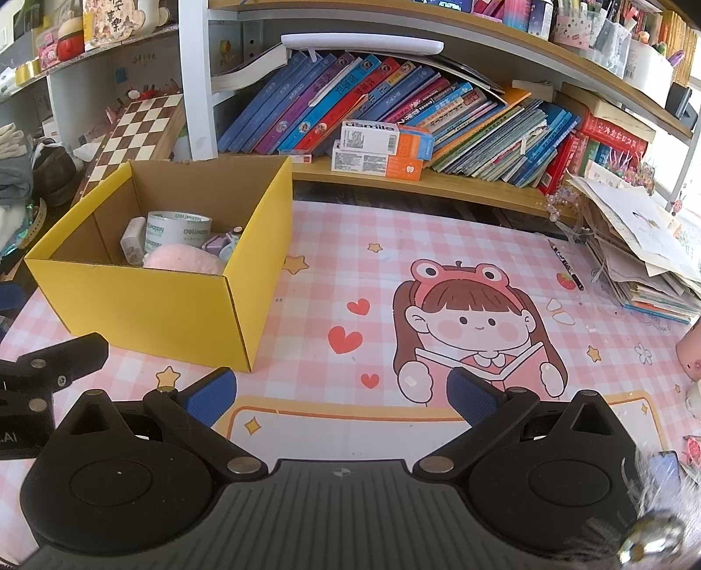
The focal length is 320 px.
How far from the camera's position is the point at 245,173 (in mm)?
374

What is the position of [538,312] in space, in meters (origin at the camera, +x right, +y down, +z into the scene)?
(0.262, 0.028, 0.372)

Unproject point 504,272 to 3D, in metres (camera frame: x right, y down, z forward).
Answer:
(0.236, -0.027, 0.426)

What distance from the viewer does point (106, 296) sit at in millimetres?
233

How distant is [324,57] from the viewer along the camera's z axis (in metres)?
0.439

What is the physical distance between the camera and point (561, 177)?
51.2 centimetres

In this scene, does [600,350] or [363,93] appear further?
[363,93]

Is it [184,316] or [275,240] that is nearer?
[184,316]

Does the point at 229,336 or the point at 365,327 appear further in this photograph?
the point at 365,327

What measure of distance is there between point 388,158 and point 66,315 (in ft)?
1.644

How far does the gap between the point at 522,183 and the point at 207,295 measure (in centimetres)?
60.6

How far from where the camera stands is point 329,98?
0.478m

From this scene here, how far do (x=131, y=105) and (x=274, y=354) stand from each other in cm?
56.1

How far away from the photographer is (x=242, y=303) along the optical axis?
0.245 meters

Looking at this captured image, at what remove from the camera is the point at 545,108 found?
47.6 centimetres

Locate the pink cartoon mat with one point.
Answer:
(438, 263)

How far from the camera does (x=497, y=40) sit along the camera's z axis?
38.4 cm

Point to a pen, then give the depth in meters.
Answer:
[565,263], 0.452 meters

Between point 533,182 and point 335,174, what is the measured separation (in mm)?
406
